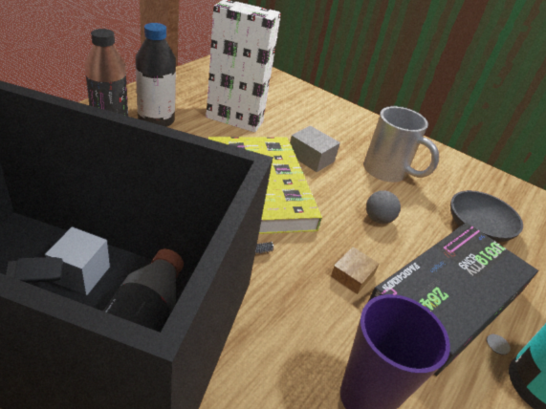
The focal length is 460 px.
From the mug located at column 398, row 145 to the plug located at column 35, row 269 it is 47.2 cm.
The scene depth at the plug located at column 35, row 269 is 40.7 cm.
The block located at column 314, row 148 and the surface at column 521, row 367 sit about 35.1 cm from each other.
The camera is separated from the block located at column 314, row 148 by 65.2 cm.
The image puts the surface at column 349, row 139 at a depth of 75.0 cm.
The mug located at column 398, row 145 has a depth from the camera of 63.7 cm.
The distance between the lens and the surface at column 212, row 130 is 71.2 cm.
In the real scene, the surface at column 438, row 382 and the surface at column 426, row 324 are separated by 10.6 cm, point to point.
